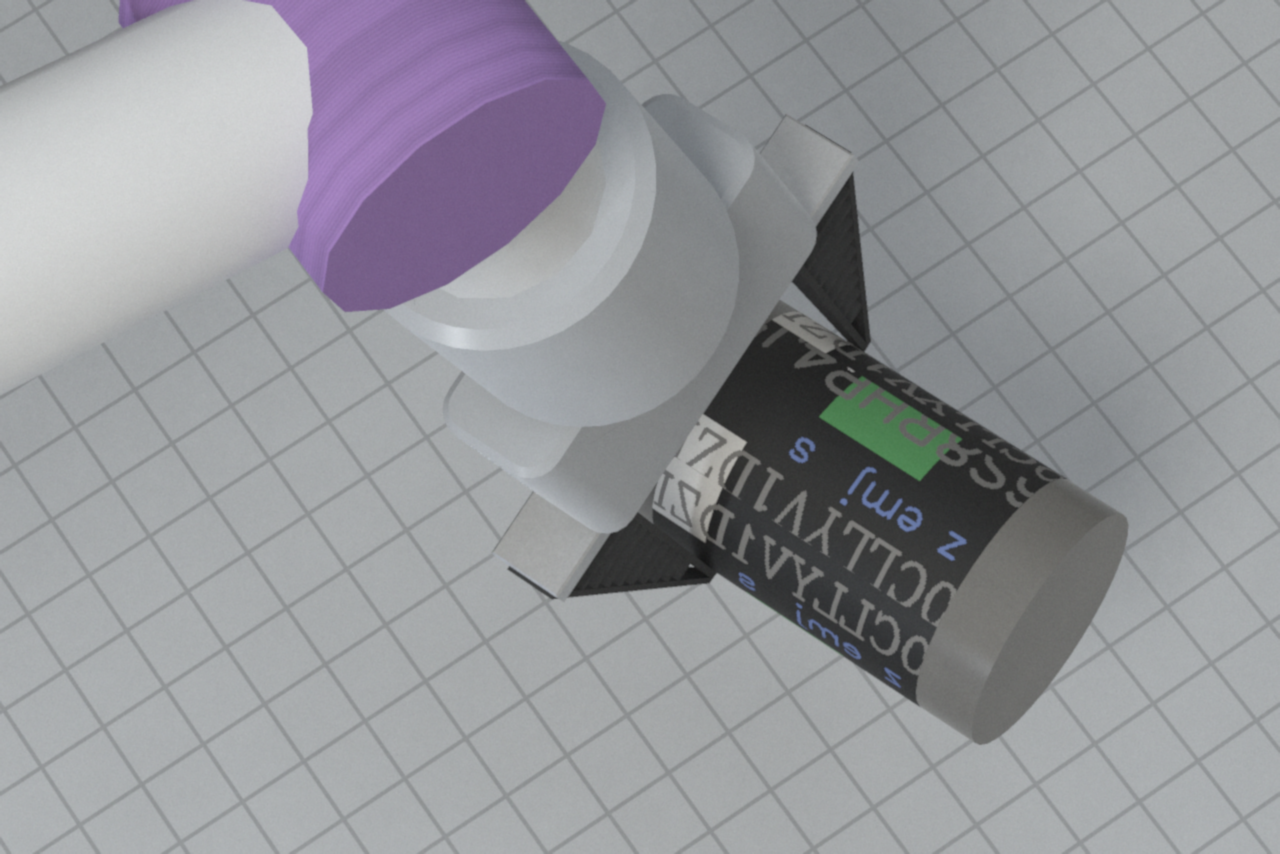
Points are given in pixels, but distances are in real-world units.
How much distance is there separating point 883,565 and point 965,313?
0.855 ft

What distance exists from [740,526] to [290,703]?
9.28 inches

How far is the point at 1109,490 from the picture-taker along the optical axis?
1086 mm

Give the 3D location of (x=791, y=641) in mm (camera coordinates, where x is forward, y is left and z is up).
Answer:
(1073, -41, -59)

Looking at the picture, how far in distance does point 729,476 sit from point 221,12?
0.294 metres

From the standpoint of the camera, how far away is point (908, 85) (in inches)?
44.60

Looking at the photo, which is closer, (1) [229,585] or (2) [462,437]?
(2) [462,437]

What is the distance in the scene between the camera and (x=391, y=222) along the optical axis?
1.980 ft

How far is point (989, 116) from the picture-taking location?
1.129 m

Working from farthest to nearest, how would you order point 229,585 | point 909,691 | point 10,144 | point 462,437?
1. point 229,585
2. point 909,691
3. point 462,437
4. point 10,144

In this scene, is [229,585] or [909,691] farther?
[229,585]

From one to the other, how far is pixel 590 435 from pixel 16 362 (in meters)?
0.193

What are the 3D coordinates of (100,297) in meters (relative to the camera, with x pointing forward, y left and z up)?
(0.582, 0.080, 0.019)

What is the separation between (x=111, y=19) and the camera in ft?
3.764

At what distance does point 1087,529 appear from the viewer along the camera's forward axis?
0.854 metres

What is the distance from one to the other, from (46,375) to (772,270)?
1.229 ft

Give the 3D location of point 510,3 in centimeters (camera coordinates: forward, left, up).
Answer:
(60.8, 2.0, 6.6)

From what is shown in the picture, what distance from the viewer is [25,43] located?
1.145 m

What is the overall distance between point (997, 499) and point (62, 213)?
0.328m

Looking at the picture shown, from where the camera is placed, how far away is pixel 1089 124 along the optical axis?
3.697 feet

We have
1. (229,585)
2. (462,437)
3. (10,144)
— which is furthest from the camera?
(229,585)

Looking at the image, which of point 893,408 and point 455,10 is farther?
point 893,408

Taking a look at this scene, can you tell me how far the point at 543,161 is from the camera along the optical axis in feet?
2.038
